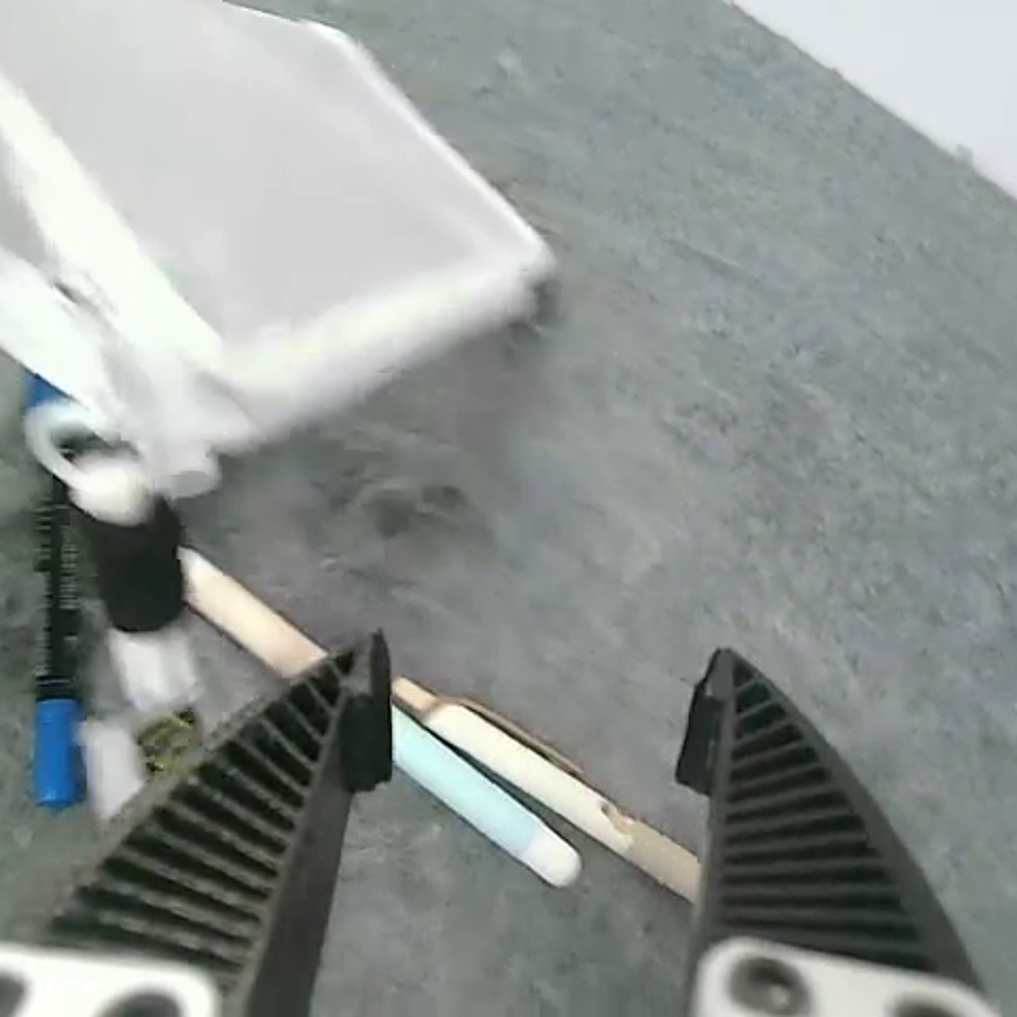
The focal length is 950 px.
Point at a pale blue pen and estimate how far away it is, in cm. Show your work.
Position in the image: (473, 801)
Edges: (464, 821), (496, 781)
Apparent span = sqrt((496 - 464)**2 + (821 - 781)**2) = 51 px
Physical span ~ 1.3 cm
Distance from the camera = focal length * physical span / apparent span = 950 * 1.3 / 51 = 24.2 cm
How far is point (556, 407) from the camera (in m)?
0.324
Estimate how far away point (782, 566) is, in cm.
31.2
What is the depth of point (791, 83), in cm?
44.7
